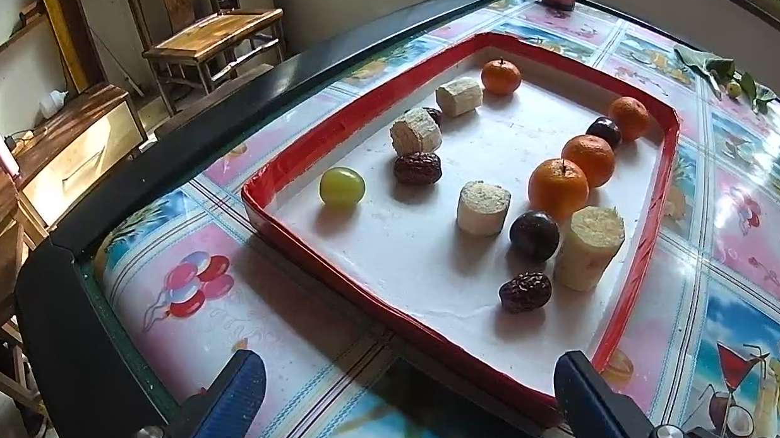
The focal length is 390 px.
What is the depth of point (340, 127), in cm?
25.2
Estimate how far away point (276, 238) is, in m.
0.197
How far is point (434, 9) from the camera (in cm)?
45.6
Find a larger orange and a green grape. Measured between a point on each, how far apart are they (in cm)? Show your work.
Larger orange: pixel (587, 150), depth ≈ 22.4 cm
Green grape: pixel (341, 187), depth ≈ 21.9 cm
Offset in the image plane ≈ 15.4 cm
Depth offset = 22.4 - 21.9 = 0.5 cm
Straight-line distance = √(offset in the image plane² + depth offset²) = √(15.4² + 0.5²) = 15.4 cm
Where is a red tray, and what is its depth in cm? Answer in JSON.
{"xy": [414, 281], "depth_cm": 20.1}
